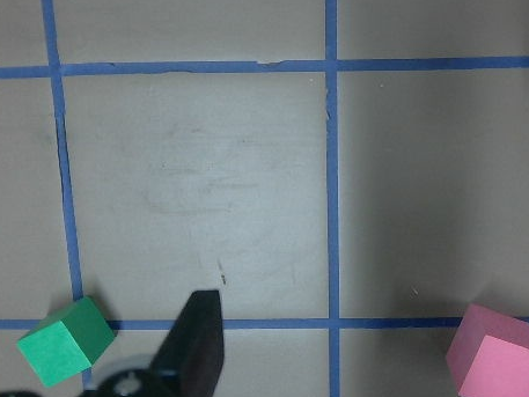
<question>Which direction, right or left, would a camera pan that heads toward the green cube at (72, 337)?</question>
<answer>left</answer>
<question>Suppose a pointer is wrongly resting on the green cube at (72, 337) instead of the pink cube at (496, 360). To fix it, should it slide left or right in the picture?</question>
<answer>right</answer>
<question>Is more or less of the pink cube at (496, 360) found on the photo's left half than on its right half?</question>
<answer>less</answer>
